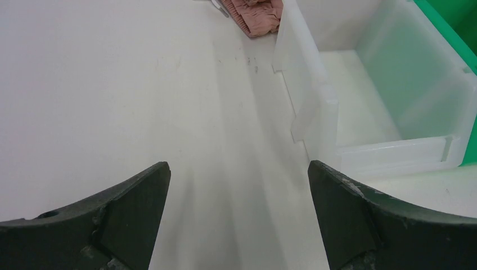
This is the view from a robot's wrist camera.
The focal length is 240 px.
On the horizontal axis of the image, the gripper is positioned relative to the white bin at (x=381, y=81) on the left.
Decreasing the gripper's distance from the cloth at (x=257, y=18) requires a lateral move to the right.
